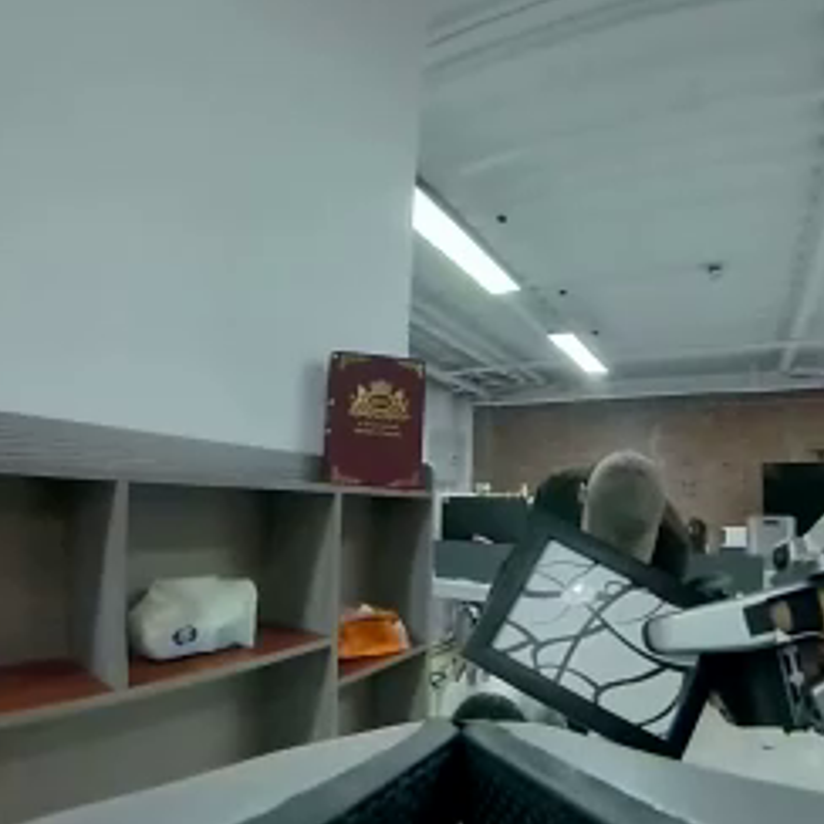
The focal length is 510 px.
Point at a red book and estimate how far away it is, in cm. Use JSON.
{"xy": [369, 417], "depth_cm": 83.4}
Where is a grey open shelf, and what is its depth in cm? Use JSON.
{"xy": [103, 599], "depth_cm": 43.9}
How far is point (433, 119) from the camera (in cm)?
208.5
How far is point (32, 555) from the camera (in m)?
0.457
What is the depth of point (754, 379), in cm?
425.4
